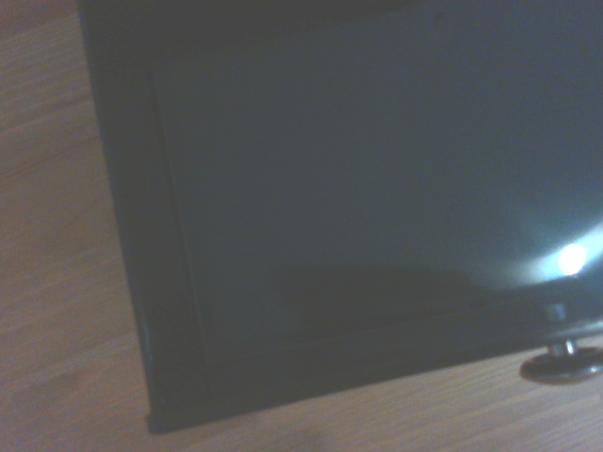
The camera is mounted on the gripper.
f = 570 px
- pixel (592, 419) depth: 9.5 inches
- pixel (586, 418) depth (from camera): 9.5 inches
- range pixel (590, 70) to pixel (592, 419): 6.1 inches
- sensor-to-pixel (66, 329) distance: 9.6 inches
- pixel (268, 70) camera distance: 10.3 inches
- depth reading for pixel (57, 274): 9.7 inches
